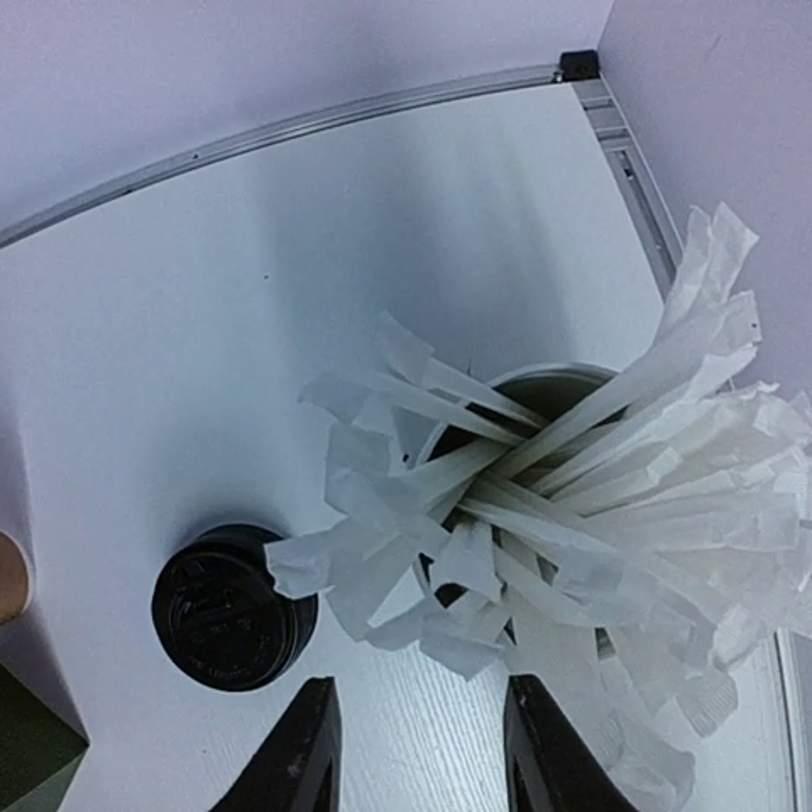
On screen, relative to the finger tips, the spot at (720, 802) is lower.
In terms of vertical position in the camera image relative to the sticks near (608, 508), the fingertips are further down.
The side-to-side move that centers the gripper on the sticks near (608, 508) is 52 millimeters to the right.
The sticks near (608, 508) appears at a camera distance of 155 millimeters.
